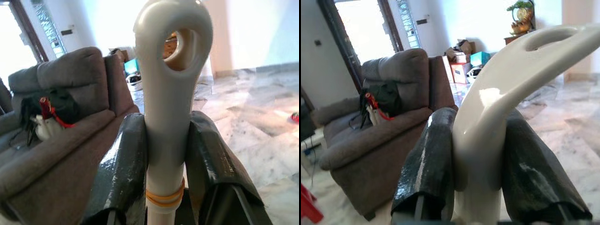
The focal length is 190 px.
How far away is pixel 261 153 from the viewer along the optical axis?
109.4cm

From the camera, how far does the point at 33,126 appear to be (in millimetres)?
1089

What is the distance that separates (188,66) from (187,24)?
0.016 meters

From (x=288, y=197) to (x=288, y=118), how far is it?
69.2 centimetres

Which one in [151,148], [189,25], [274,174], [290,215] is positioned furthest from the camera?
[274,174]

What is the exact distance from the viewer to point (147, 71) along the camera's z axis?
0.068 metres

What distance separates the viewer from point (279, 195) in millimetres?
842

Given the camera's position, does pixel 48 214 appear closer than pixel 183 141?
No

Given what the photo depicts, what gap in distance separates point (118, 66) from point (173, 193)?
1.092 metres

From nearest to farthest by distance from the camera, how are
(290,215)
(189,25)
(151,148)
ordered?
(189,25) → (151,148) → (290,215)

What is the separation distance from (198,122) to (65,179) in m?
0.907

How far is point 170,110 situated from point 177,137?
0.042 ft

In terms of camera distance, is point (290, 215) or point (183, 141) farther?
point (290, 215)

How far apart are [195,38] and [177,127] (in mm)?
35

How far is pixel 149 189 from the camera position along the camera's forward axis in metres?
0.100

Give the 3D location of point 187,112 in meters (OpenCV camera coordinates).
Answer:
(0.015, 0.000, 0.077)

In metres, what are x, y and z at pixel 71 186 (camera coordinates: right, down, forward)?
(-0.364, 0.337, 0.863)

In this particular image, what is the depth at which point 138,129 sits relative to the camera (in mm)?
76

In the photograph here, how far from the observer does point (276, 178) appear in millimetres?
920

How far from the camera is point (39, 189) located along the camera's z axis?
79.3 cm

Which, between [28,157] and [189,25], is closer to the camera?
[189,25]

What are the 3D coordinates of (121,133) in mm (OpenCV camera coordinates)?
(-13, 9, 81)

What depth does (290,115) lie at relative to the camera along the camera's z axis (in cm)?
133.8
